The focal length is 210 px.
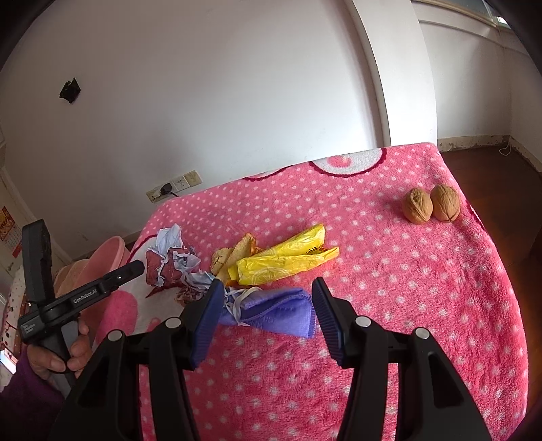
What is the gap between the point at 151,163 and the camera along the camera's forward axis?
102.7 cm

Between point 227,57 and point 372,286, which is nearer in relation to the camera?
point 372,286

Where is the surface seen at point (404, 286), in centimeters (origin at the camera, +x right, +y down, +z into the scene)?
(10.9, 4.5, 13.8)

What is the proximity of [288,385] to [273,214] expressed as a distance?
19.2cm

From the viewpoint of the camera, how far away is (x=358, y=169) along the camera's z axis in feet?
0.819

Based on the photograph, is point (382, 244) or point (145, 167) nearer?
point (382, 244)

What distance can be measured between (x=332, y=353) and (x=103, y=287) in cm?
19.2

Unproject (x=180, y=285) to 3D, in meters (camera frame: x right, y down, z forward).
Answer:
(-0.112, 0.068, 0.239)

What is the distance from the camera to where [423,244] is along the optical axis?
152 mm

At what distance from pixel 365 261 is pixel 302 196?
0.405 feet

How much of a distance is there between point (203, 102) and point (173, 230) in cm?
81.9

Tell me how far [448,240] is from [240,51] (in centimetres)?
93.5

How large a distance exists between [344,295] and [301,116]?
879mm

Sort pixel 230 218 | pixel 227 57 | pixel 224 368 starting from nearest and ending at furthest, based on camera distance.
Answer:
pixel 224 368 → pixel 230 218 → pixel 227 57

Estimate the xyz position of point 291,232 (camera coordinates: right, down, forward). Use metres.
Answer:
(0.024, 0.003, 0.230)

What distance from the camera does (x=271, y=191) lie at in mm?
292

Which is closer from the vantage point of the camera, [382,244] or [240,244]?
[382,244]

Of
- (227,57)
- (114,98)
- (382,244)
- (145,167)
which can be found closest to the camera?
(382,244)

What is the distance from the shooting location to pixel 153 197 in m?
1.208

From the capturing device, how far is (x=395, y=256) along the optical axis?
15.9 cm

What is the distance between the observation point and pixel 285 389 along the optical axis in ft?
0.392

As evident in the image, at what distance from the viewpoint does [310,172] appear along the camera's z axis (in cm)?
28.0

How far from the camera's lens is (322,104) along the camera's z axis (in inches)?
30.52
